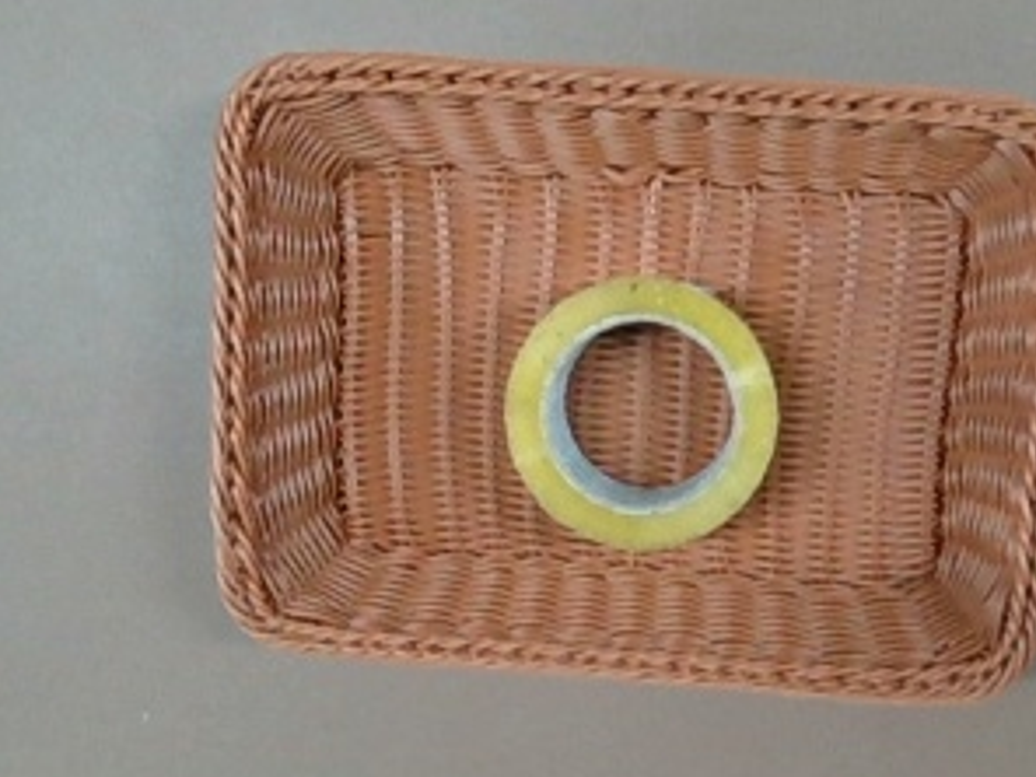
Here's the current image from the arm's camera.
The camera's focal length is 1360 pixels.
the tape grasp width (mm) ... 112
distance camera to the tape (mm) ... 607
